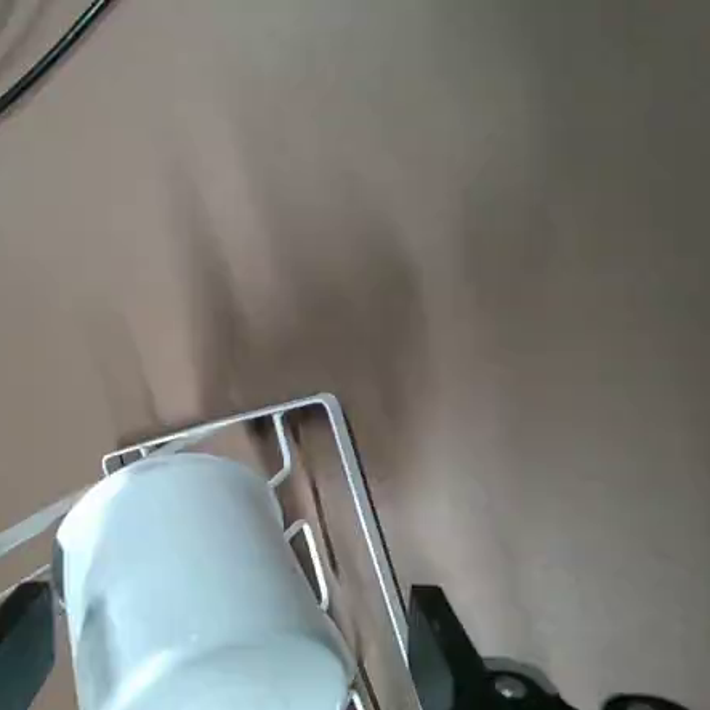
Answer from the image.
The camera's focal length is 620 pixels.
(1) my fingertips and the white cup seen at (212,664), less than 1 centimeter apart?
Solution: No.
